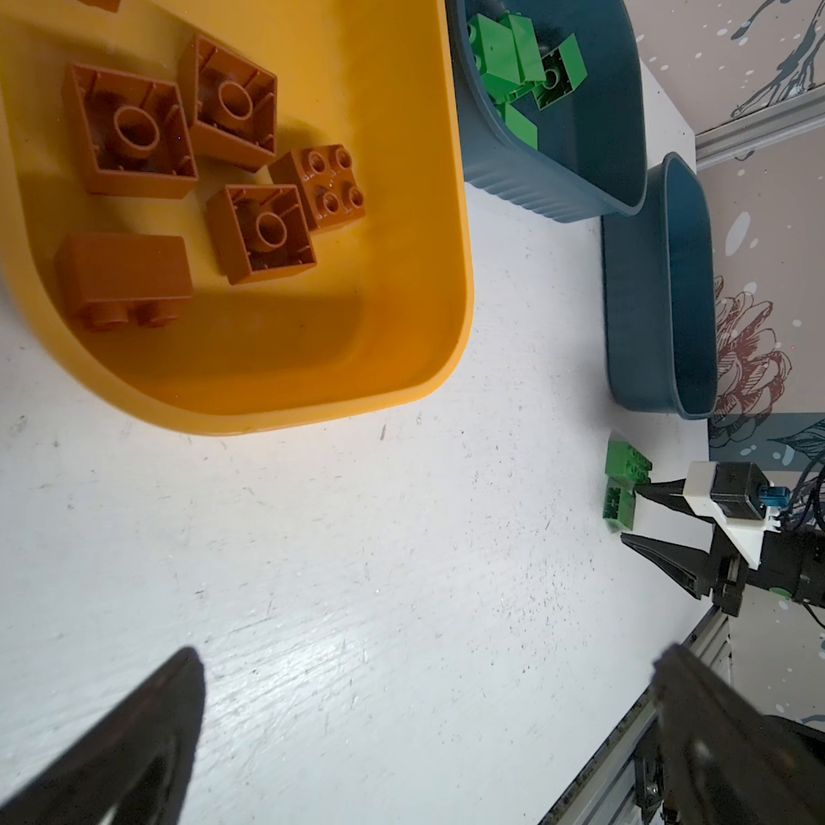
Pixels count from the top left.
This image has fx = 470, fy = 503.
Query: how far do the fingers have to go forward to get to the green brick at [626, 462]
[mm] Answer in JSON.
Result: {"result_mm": 317}
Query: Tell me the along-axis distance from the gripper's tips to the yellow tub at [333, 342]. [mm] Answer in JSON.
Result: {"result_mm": 159}
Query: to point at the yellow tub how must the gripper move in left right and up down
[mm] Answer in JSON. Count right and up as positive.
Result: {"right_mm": -45, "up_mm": 9}
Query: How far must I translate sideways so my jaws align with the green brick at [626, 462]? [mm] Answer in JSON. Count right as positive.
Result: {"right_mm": 198}
